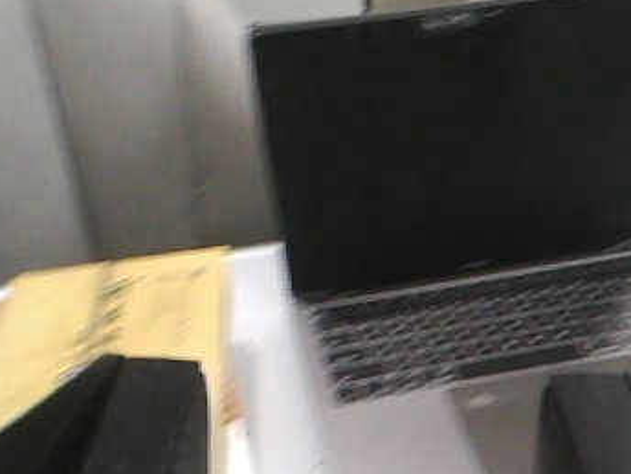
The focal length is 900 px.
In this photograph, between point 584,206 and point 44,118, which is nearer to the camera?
point 584,206

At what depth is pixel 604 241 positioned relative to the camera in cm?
69.7

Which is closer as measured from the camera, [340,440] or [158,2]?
[340,440]

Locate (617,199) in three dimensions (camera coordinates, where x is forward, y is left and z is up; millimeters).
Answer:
(685, -234, 29)

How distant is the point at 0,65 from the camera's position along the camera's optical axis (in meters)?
0.93

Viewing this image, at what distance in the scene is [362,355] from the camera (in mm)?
617

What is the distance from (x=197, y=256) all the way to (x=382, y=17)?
206 millimetres

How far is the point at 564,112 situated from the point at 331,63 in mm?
180

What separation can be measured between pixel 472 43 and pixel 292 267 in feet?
0.68

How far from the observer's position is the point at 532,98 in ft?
2.10

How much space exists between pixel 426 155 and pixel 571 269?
0.484 feet

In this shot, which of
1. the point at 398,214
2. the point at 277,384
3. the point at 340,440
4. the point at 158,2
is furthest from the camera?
the point at 158,2

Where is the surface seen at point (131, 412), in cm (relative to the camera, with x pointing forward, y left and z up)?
(10.2, 2.0, -1.9)

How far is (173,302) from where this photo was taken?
1.926 feet

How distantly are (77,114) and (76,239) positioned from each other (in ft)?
0.45

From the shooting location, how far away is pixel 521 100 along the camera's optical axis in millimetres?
639

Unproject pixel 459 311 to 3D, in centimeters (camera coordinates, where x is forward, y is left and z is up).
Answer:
(64.9, -10.5, -5.4)

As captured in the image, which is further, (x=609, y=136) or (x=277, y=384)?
(x=609, y=136)

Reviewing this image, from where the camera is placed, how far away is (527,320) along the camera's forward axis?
63.2 centimetres

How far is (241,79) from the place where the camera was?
3.052 ft

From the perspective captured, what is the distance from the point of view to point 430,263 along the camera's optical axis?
0.68 meters

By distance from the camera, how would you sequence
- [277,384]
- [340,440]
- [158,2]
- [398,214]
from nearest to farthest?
[340,440]
[277,384]
[398,214]
[158,2]

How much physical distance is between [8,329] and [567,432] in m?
0.54
